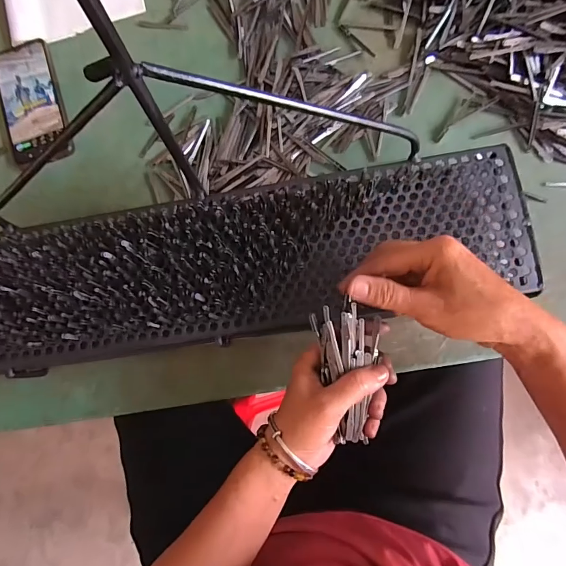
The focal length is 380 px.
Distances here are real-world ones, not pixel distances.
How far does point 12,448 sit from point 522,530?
4.300ft

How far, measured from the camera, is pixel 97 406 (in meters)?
0.420

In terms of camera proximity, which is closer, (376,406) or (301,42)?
(376,406)

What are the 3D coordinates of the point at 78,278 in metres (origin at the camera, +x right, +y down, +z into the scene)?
(-0.193, -0.003, 0.356)

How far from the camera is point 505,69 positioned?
1.473ft

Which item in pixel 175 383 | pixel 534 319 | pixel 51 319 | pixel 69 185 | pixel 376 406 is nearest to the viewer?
pixel 534 319

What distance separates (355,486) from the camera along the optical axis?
0.417 m

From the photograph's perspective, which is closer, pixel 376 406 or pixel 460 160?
pixel 376 406

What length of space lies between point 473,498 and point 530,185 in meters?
0.354

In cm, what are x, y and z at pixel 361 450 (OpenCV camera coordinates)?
(9.1, 19.6, 43.5)

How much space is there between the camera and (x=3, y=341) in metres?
0.356

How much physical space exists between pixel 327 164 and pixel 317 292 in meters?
0.170

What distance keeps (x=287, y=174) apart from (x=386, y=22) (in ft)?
0.727

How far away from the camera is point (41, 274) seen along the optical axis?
360 millimetres

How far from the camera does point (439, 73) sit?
0.471m

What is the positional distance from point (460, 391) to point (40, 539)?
116.6 cm

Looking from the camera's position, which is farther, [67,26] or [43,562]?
[43,562]

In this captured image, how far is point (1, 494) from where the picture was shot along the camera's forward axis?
3.251 feet

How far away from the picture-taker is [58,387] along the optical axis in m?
0.425

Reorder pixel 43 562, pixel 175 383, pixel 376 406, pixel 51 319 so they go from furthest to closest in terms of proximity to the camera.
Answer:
pixel 43 562
pixel 175 383
pixel 51 319
pixel 376 406

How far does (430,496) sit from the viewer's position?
0.412 metres

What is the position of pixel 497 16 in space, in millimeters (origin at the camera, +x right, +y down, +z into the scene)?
(230, -284, 449)

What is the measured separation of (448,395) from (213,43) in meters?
0.519
